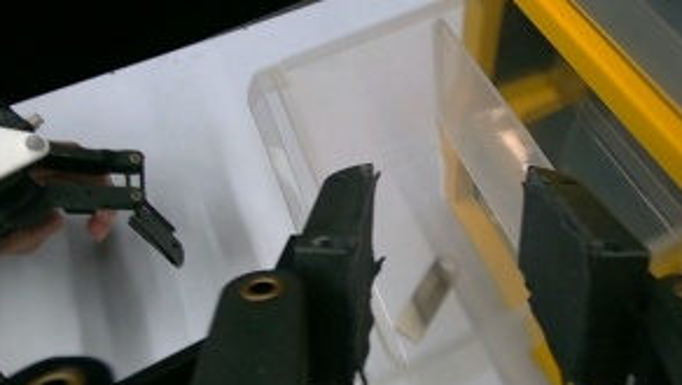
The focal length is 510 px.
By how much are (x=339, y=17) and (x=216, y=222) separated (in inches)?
9.12

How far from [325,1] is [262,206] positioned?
0.758 ft

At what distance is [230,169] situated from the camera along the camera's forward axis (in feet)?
1.363

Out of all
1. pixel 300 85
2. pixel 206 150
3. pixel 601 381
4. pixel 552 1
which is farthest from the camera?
pixel 206 150

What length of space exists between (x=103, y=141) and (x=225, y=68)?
11.8 cm

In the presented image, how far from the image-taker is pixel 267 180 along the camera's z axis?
404 mm

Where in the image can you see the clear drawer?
(402, 192)

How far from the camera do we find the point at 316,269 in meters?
0.076

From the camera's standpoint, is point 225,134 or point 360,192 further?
point 225,134

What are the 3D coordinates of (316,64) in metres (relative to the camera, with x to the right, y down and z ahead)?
(-0.009, -0.049, 0.195)

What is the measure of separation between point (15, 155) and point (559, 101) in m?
0.266

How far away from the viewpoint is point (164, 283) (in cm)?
37.4

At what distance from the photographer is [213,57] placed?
18.95 inches

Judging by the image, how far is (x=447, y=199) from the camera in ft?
1.224

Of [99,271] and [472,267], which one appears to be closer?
[472,267]

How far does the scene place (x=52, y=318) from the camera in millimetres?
374

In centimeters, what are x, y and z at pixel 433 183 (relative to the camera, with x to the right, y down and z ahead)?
(7.1, -0.7, 38.1)

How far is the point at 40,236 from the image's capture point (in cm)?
34.0
